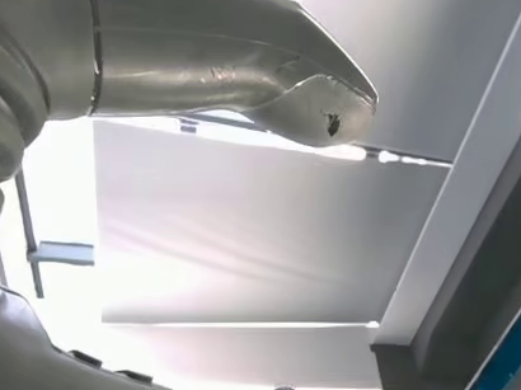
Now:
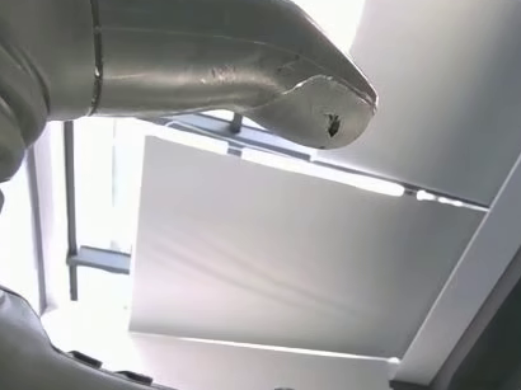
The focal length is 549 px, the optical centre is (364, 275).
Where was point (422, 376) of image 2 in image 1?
[402, 337]
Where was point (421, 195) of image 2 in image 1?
[383, 156]
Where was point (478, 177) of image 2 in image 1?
[438, 133]
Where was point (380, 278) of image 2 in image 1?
[351, 244]
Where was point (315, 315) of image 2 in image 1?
[290, 288]
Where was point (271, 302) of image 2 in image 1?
[243, 279]
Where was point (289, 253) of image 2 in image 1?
[256, 227]
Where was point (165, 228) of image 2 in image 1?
[126, 214]
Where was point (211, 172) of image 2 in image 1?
[168, 152]
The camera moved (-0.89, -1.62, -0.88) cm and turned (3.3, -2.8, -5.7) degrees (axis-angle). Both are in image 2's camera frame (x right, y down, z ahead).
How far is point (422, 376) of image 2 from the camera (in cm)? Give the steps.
In image 1: (402, 337)
Lens distortion: small
With the camera's turn undone = (402, 337) rotated by (-3.3, 2.8, 5.7) degrees = (421, 374)
Disparity in y = 374 − 376 = -2 px, too small to triangulate
Estimated depth ≈ 403.6 cm
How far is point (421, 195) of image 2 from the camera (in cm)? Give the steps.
In image 1: (383, 156)
Lens distortion: small
With the camera's turn undone = (383, 156) rotated by (-3.3, 2.8, 5.7) degrees = (420, 192)
Disparity in y = 192 − 195 = -3 px, too small to triangulate
Estimated depth ≈ 310.1 cm
